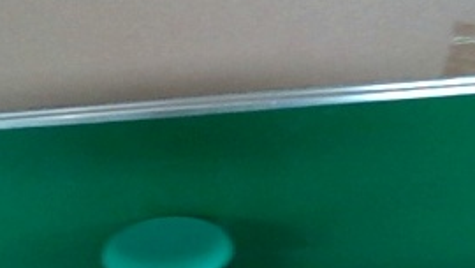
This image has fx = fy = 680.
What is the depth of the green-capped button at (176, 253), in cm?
21.1
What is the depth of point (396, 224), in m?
0.22
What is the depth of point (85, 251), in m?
0.23
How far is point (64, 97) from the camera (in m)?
0.29
